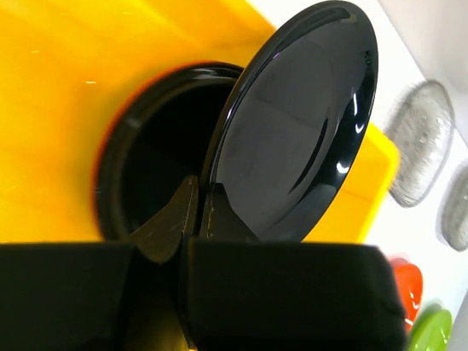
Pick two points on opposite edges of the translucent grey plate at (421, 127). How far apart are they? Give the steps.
True span ~ 14.3 cm
Edges: (391, 194), (444, 89)
Span in pixels = sqrt((444 - 391)**2 + (194 - 89)**2) = 118 px
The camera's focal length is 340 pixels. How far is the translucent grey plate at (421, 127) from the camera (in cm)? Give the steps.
Distance from the camera = focal length * true span / span in pixels = 340 * 14.3 / 118 = 41.2 cm
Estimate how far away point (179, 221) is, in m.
0.096
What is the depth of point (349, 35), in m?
0.173
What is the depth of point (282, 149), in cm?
18.6
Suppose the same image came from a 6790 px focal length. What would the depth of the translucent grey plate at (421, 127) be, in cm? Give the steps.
Distance from the camera = focal length * true span / span in pixels = 6790 * 14.3 / 118 = 822.9 cm
